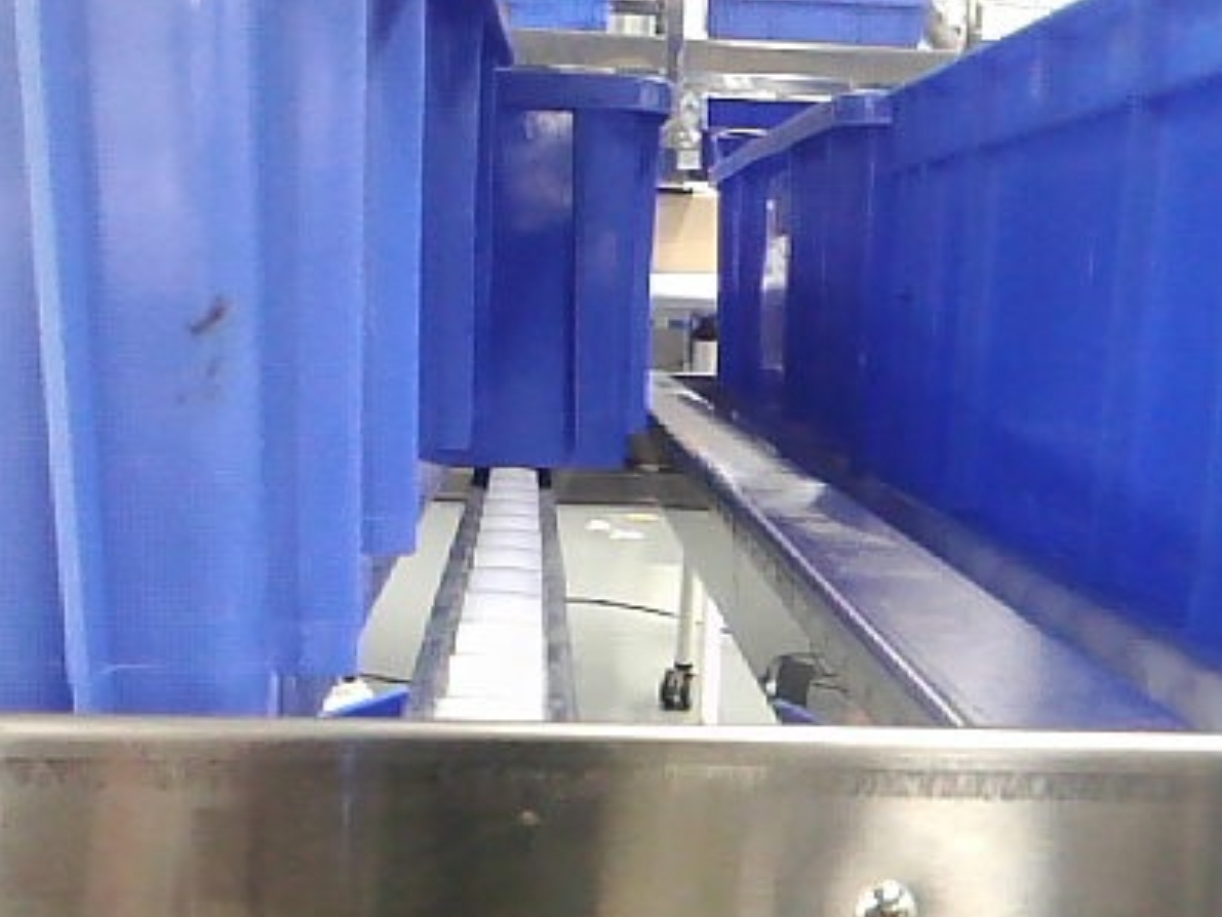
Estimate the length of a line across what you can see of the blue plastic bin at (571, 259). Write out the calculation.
Physical span ≈ 18.3 cm
Edge pixels: (556, 465), (586, 75)
Apparent span = √((586 − 556)² + (465 − 75)²) = 391 px
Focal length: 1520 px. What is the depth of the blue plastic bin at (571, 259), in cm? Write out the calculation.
Distance = focal length × physical span / apparent span = 1520 × 18.3 / 391 = 71.1 cm
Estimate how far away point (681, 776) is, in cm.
21.9
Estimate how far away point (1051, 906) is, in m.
0.225
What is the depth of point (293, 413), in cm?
25.9
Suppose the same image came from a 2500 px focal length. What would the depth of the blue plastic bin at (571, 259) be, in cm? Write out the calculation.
Distance = focal length × physical span / apparent span = 2500 × 18.3 / 391 = 117.0 cm
